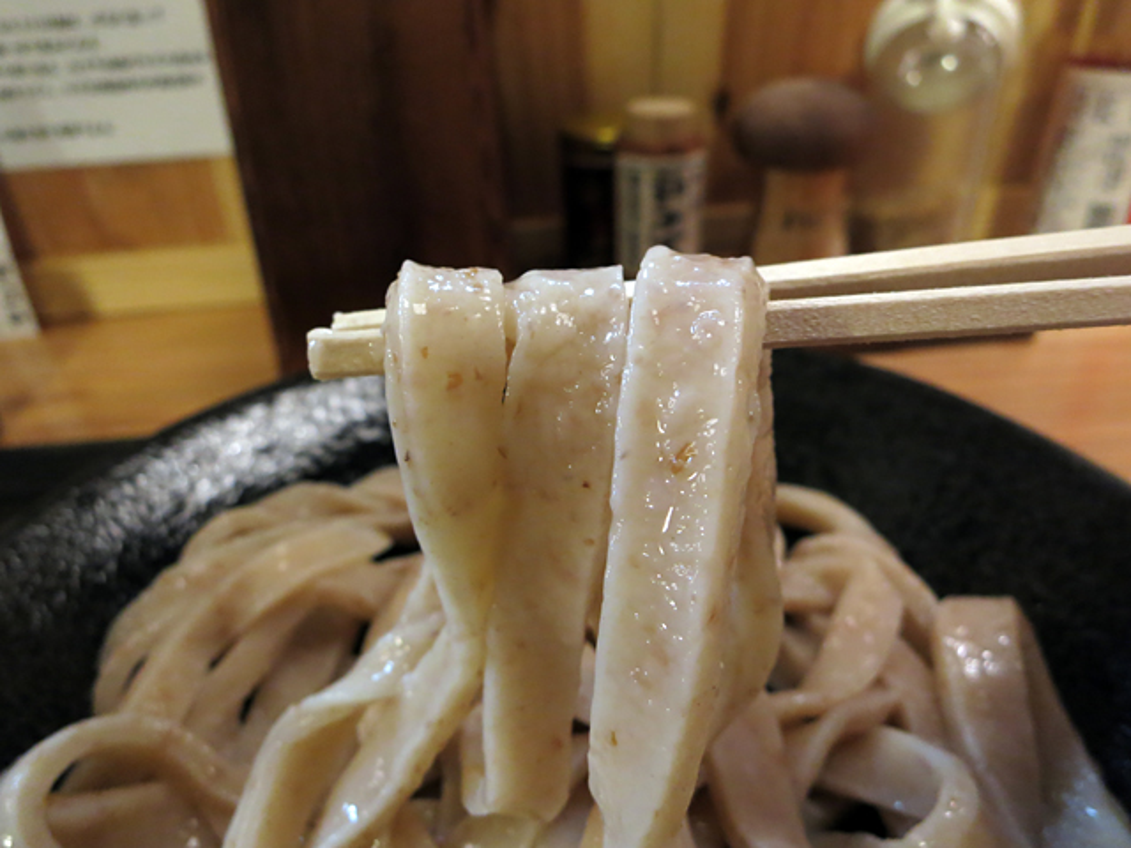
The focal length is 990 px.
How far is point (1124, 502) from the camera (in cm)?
26.8
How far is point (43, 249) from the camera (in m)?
0.502
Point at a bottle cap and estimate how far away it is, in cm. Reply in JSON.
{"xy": [661, 124], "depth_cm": 40.8}
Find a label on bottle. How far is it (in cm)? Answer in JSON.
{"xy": [658, 204], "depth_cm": 42.7}
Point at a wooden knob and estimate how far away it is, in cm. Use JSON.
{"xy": [803, 126], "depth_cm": 40.8}
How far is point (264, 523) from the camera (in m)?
0.316
